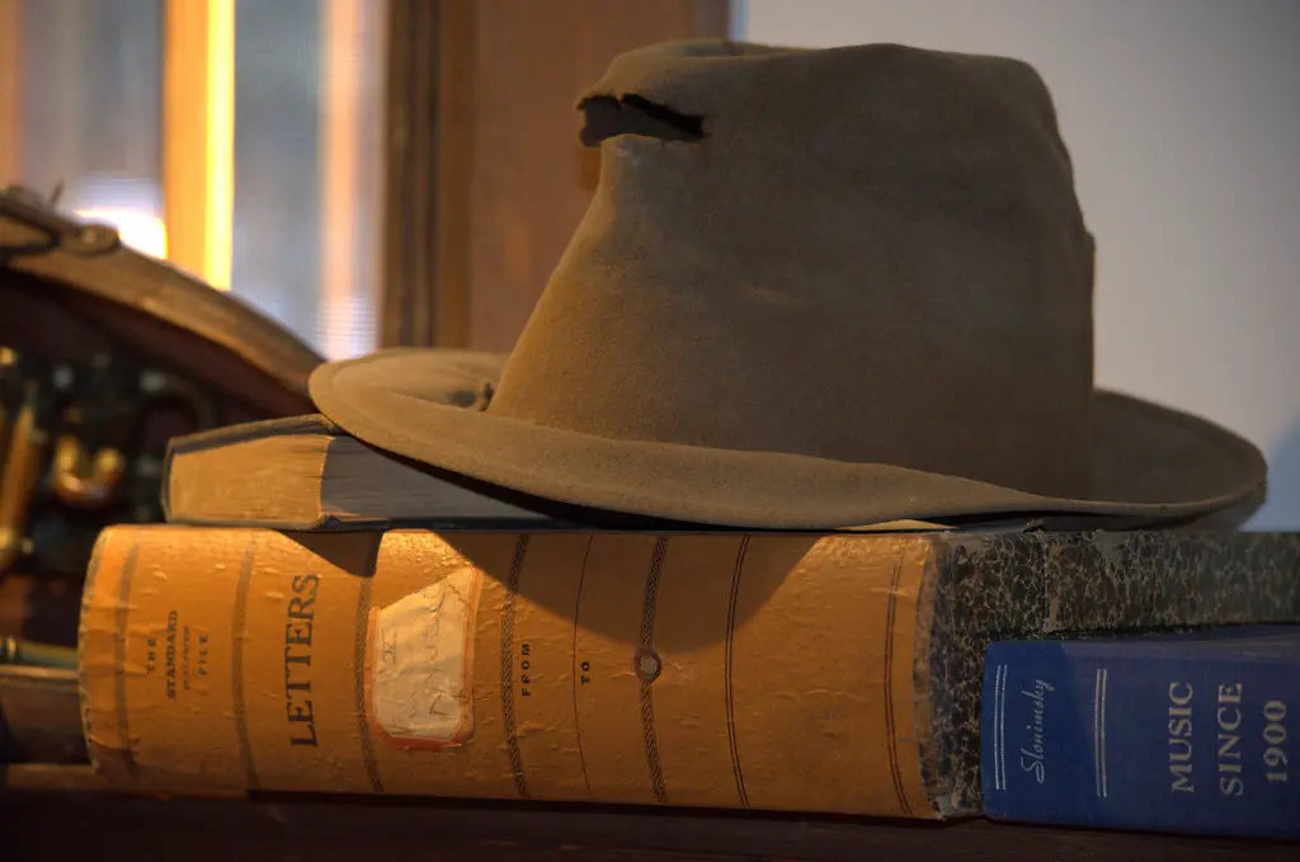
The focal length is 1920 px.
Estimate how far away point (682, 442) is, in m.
0.625
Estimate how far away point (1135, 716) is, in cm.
56.1
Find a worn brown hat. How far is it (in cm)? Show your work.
Location: (810, 315)
Opposite edges: (323, 367), (1258, 458)
Apparent span = sqrt((1258 - 323)**2 + (458 - 367)**2) = 939 px
Actual span ~ 31.6 cm
Depth = focal length * actual span / apparent span = 1920 * 31.6 / 939 = 64.6 cm
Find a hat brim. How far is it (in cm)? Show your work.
Location: (750, 479)
Opposite edges: (315, 400), (1257, 491)
Apparent span = sqrt((1257 - 315)**2 + (491 - 400)**2) = 946 px
Actual span ~ 30.4 cm
Depth = focal length * actual span / apparent span = 1920 * 30.4 / 946 = 61.7 cm
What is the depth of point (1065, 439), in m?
0.670
